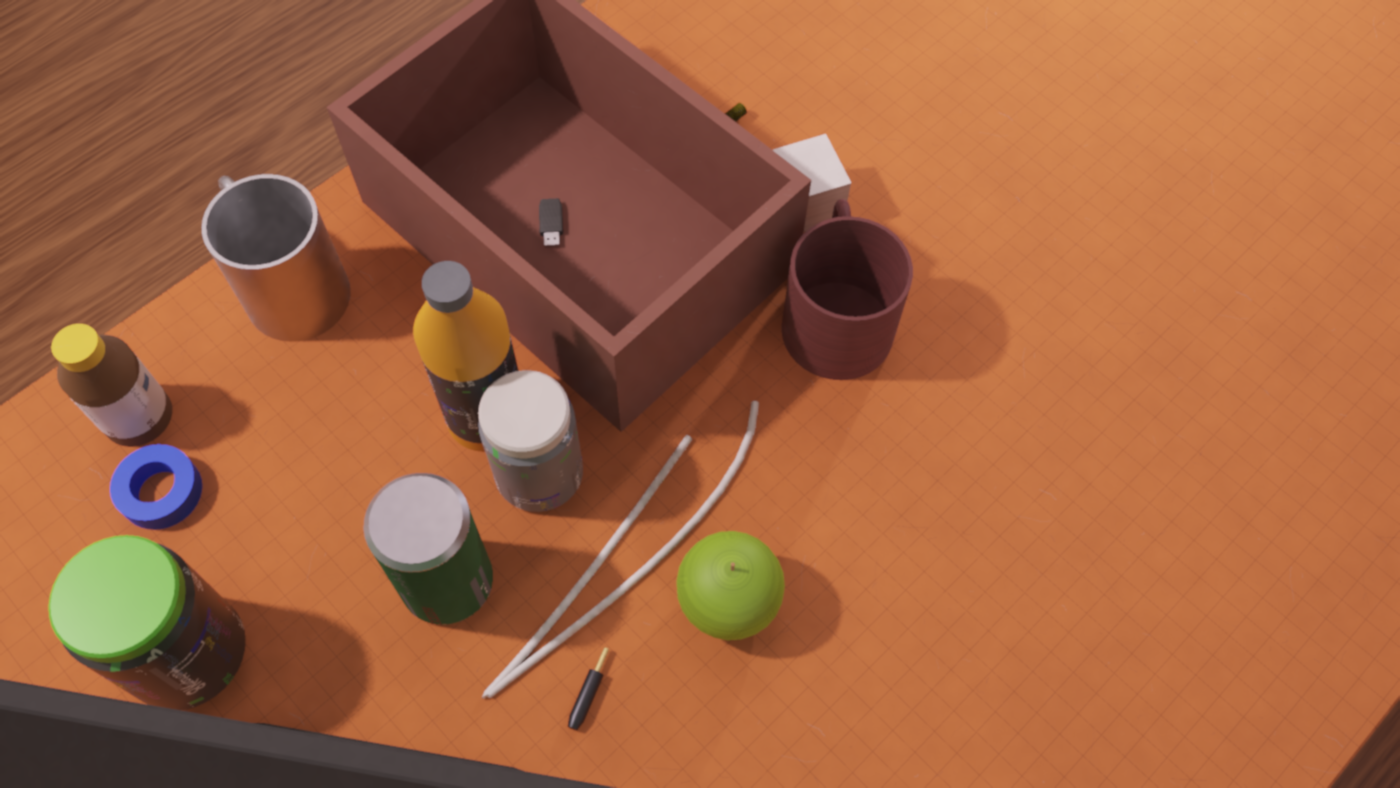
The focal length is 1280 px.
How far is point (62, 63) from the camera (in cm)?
212.6
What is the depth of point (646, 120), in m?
1.02
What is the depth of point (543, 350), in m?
0.96
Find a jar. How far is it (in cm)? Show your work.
Location: (147, 622)
Edge pixels: (111, 682), (185, 562)
Span in the image = sqrt((185 - 111)^2 + (682 - 562)^2) = 141 px
True span ≈ 8.2 cm
Depth = focal length * true span / span in the image = 1280 * 8.2 / 141 = 74.4 cm
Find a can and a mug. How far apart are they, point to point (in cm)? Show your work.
Can: pixel (429, 547), depth ≈ 78.9 cm
Mug: pixel (268, 235), depth ≈ 99.1 cm
Offset across the image ≈ 27.4 cm
Depth offset = 99.1 - 78.9 = 20.2 cm
Total distance = sqrt(offset across the image^2 + depth offset^2) = sqrt(27.4^2 + 20.2^2) = 34.0 cm
